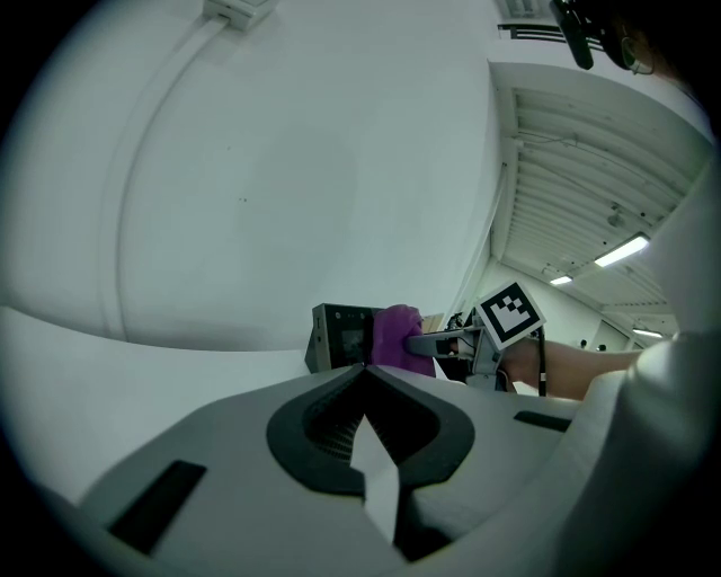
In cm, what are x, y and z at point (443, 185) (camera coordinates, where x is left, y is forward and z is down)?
(-31.3, 55.2, -38.6)

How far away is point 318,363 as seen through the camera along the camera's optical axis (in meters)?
0.213

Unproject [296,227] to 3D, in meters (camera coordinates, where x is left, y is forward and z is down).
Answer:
(0.112, 0.277, -0.105)

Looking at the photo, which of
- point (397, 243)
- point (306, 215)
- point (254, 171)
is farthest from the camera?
point (397, 243)

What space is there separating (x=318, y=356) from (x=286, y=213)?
228mm

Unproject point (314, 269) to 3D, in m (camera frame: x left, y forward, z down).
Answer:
(0.095, 0.341, -0.035)

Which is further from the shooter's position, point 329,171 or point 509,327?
point 329,171

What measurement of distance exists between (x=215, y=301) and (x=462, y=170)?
98.0 centimetres

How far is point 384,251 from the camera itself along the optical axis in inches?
18.78

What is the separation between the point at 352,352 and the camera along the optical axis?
23.0cm

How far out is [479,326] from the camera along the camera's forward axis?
185 millimetres

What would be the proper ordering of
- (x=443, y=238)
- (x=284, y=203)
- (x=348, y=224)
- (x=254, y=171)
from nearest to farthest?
(x=254, y=171) < (x=284, y=203) < (x=348, y=224) < (x=443, y=238)

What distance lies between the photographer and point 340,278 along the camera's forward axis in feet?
1.327

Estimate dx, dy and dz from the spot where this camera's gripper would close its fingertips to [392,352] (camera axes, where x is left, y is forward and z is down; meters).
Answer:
(-0.042, 0.148, 0.050)

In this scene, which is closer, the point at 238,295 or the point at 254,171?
the point at 254,171

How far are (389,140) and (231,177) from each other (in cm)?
33.5

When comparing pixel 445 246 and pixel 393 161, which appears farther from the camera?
pixel 445 246

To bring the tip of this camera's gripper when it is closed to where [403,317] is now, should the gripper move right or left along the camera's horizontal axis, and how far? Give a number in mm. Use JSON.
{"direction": "right", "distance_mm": 61}

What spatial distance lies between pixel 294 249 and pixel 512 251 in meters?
5.188

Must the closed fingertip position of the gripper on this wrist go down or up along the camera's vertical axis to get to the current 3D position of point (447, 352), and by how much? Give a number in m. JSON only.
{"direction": "down", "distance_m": 0.037}

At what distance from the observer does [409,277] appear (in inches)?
25.88

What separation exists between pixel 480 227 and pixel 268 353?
1745 mm

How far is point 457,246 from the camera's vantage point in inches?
38.25

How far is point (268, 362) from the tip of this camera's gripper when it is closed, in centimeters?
19.2

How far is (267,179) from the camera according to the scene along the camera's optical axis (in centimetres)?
21.0

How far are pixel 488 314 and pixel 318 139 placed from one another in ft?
1.190

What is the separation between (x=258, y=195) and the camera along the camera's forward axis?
0.698 feet
